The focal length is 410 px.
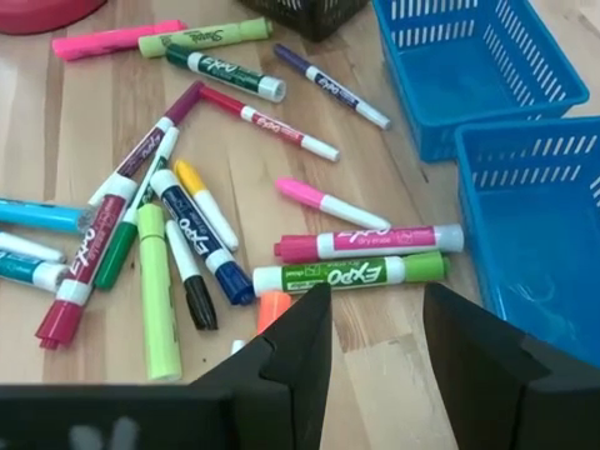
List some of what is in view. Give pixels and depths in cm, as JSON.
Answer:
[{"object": "green marker", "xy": [350, 271], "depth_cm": 24.6}]

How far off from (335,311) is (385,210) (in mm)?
81

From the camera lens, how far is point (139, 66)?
390mm

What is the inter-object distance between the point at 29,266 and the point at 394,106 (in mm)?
285

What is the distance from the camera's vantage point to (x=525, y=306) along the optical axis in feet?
0.771

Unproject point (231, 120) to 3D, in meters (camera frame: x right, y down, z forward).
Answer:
(-0.055, -0.086, 0.342)

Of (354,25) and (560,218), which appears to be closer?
(560,218)

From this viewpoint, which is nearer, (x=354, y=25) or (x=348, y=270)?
(x=348, y=270)

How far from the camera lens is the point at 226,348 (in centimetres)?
24.9

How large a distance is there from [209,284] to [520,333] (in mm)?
225

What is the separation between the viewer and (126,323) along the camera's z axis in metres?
0.266

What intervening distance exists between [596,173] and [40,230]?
390 mm

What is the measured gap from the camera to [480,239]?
0.202m

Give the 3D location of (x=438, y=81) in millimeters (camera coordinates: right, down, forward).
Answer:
(117, -121, 334)

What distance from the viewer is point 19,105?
381 mm

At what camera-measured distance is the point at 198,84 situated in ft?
1.166

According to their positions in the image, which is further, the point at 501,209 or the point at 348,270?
the point at 501,209

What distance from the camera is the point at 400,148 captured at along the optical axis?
307 mm
